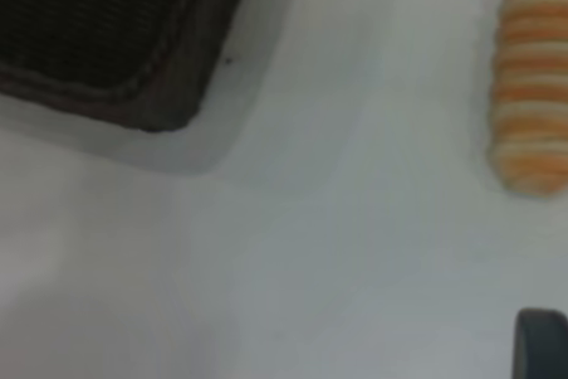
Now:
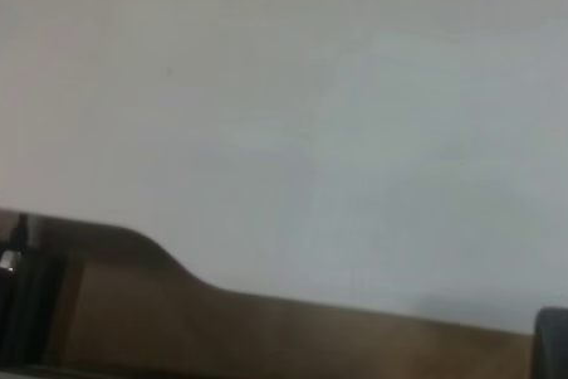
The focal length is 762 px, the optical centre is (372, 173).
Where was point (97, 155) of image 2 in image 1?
out of view
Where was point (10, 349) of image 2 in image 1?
out of view
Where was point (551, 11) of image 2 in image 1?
out of view
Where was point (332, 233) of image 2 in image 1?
out of view
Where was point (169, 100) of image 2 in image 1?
[270, 358]
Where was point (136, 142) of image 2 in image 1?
out of view
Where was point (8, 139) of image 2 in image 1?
out of view
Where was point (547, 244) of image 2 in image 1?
out of view
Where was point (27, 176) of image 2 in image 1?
out of view
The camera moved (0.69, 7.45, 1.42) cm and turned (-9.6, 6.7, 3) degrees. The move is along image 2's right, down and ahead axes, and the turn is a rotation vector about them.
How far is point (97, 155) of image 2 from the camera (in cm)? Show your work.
In image 1: out of view, so can't triangulate
Depth ≈ 40.9 cm
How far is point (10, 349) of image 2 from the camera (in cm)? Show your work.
In image 1: out of view, so can't triangulate
Depth ≈ 110.9 cm
